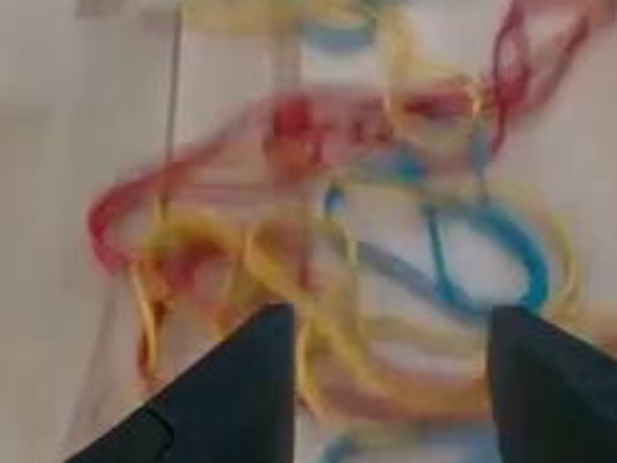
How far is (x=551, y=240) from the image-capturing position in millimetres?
224

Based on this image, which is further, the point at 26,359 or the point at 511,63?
the point at 511,63

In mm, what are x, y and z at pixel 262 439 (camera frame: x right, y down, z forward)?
(-4, 20, 77)

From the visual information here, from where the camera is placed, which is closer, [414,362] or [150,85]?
[414,362]

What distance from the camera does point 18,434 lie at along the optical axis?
0.203 meters

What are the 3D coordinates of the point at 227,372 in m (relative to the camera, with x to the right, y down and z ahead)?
(-0.008, 0.014, 0.084)

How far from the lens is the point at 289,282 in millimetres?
221

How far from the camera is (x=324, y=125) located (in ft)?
0.852

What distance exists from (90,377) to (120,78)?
118 millimetres

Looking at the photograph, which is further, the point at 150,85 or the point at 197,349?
the point at 150,85

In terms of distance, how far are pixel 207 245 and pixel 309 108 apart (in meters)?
0.064

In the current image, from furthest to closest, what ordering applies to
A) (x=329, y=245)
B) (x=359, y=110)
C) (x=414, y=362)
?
(x=359, y=110) → (x=329, y=245) → (x=414, y=362)

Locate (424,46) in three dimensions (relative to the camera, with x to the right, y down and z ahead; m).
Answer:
(0.041, -0.065, 0.281)

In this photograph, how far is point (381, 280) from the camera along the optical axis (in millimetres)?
221

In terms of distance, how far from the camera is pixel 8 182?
10.14 inches

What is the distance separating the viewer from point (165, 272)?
226 millimetres

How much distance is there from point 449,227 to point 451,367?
0.045 m

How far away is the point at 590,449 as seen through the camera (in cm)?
7.5

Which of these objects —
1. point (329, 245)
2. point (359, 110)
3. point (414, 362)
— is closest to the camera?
point (414, 362)

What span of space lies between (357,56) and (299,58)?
0.020 m

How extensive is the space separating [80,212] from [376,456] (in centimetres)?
11.8

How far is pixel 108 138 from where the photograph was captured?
0.872ft

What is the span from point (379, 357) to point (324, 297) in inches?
0.92
